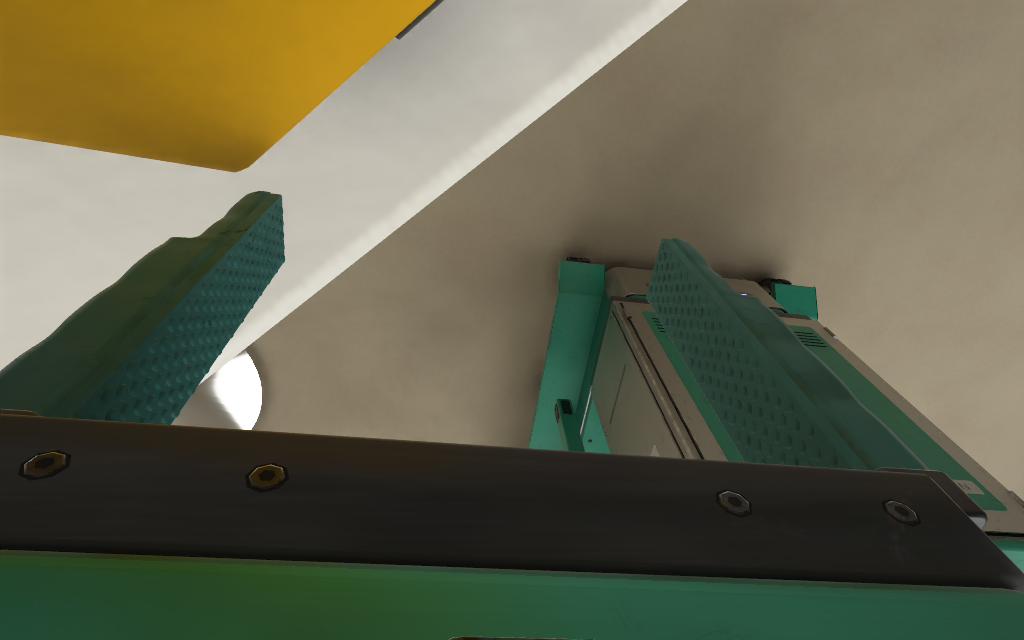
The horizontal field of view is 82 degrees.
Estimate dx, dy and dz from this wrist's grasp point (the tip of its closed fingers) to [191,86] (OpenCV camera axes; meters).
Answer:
(-0.064, -0.031, -0.066)

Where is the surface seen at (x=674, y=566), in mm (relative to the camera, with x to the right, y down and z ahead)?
(18, 28, 67)

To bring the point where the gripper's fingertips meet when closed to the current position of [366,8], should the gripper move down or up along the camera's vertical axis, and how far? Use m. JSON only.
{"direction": "up", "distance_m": 0.057}

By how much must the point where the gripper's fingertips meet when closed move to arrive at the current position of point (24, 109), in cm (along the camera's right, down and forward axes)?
(-8.4, -1.7, -9.0)

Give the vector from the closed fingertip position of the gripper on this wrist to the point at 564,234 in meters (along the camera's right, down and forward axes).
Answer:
(0.122, -0.154, 1.028)

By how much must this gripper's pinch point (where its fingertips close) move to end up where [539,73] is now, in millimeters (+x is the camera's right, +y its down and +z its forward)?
(24, -80, 45)

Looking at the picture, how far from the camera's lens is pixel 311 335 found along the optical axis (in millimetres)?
1307

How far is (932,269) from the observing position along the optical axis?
4.378ft

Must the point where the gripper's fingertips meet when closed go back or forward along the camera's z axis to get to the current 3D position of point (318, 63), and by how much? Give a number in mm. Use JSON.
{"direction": "back", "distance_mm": 42}

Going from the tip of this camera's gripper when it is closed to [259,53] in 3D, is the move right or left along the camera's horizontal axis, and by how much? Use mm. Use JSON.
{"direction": "left", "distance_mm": 49}

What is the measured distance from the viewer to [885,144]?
46.80 inches

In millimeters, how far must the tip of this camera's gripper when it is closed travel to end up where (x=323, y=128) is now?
103

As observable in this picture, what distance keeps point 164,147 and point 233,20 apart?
4.4cm

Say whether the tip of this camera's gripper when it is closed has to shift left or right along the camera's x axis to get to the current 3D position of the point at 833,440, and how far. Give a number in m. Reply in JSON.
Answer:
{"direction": "right", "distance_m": 0.074}

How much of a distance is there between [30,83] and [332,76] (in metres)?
0.078

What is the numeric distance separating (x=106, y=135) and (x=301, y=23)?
53 mm

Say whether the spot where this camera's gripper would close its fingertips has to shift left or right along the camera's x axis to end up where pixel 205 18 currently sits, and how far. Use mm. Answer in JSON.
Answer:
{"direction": "left", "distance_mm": 52}

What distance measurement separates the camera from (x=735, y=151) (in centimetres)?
117.5

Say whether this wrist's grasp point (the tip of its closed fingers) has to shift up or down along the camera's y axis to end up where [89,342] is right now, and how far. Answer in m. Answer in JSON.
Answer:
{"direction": "down", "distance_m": 0.029}

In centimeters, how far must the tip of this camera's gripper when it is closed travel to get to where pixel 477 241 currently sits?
103.3
